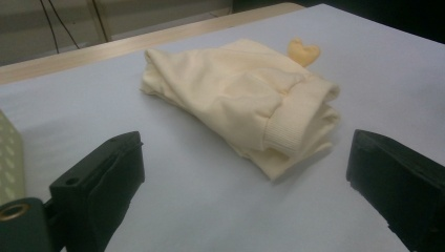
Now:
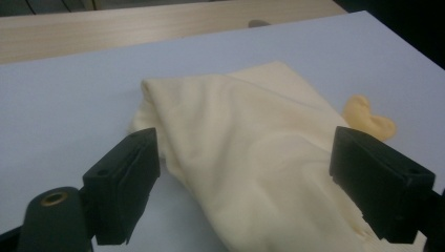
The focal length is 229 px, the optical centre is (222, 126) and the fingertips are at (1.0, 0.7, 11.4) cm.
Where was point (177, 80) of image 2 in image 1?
[169, 53]
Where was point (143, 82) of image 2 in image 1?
[145, 52]
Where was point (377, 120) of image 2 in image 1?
[306, 48]
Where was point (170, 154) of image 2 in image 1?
[166, 85]
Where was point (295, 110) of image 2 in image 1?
[250, 57]
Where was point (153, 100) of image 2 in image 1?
[153, 61]
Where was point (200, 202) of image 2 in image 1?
[185, 102]
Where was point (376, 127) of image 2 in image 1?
[306, 52]
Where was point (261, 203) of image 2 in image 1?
[224, 96]
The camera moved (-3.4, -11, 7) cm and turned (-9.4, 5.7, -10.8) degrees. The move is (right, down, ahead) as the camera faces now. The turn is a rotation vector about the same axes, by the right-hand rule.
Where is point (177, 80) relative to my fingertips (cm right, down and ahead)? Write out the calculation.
Same point in image 1: (169, 53)
Lens distortion: small
Corrected for the turn = (169, 53) rotated by (9.4, -5.7, 10.8) degrees = (160, -6)
Parallax in y = -6 − 80 = -86 px
Pixels from centre = -6 − 126 = -132 px
Depth = (focal length × move down − pixels from centre × move ahead) ÷ parallax = (229 × (-11) − (-132) × 7) ÷ (-86) = (-2519 − (-924)) ÷ (-86) = -1595 ÷ (-86) = 18.5 cm
Right of the camera = (x − centre x) × depth ÷ focal length = (177 − 222) × 18.5 ÷ 229 = -3.6 cm
Down from the camera = (y − centre y) × depth ÷ focal length = (80 − 126) × 18.5 ÷ 229 = -3.7 cm
Offset = (right, down, depth) − fingertips = (-3.6, -3.7, 18.5) − (1.0, 0.7, 11.4) = (-4.6, -4.4, 7.1) cm
Between the fingers? no
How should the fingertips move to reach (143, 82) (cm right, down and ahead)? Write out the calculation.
Same point in image 1: (145, 52)
Lens distortion: small
Corrected for the turn = (145, 52) rotated by (9.4, -5.7, 10.8) degrees = (133, -13)
Parallax in y = -13 − 82 = -95 px
Pixels from centre = -13 − 126 = -139 px
Depth = (focal length × move down − pixels from centre × move ahead) ÷ parallax = (229 × (-11) − (-139) × 7) ÷ (-95) = (-2519 − (-973)) ÷ (-95) = -1546 ÷ (-95) = 16.3 cm
Right of the camera = (x − centre x) × depth ÷ focal length = (143 − 222) × 16.3 ÷ 229 = -5.6 cm
Down from the camera = (y − centre y) × depth ÷ focal length = (82 − 126) × 16.3 ÷ 229 = -3.1 cm
Offset = (right, down, depth) − fingertips = (-5.6, -3.1, 16.3) − (1.0, 0.7, 11.4) = (-6.6, -3.8, 4.9) cm
Between the fingers? no
